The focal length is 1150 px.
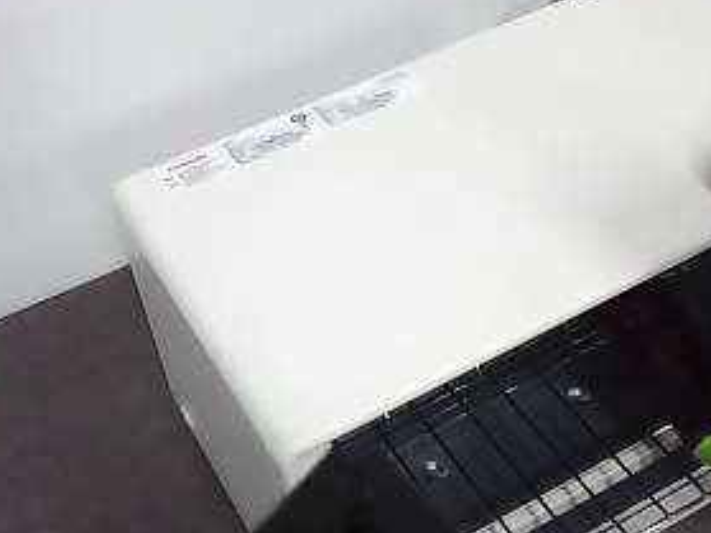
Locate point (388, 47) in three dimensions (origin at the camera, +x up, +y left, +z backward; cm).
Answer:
(16.2, -2.5, -85.3)

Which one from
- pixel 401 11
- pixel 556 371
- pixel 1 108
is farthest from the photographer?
pixel 401 11

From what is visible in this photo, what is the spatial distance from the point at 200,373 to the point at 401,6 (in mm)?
380

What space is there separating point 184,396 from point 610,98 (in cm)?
29.0

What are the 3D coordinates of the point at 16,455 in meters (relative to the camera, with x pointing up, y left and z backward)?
(-0.121, 0.216, -0.741)

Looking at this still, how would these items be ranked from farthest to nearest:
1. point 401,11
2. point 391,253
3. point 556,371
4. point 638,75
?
1. point 401,11
2. point 556,371
3. point 638,75
4. point 391,253

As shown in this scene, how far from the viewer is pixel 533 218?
538 mm

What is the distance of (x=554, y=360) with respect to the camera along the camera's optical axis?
0.682 metres

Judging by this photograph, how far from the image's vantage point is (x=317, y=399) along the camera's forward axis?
474 mm

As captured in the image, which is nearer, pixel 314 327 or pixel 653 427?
pixel 314 327

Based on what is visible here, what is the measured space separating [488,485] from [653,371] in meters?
0.109

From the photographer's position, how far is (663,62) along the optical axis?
612mm

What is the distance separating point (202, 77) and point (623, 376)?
34.6 centimetres

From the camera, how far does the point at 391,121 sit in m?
0.602

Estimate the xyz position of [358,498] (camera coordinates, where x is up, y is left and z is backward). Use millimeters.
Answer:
(-23, 0, -114)

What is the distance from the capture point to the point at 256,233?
0.551m

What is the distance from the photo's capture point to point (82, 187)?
802 millimetres

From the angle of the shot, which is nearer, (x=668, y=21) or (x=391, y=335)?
(x=391, y=335)

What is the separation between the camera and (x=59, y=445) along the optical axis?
2.436ft

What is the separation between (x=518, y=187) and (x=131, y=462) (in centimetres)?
32.1

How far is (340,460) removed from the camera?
0.127 meters

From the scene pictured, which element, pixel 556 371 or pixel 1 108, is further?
pixel 1 108

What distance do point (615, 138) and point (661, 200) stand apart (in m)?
0.050
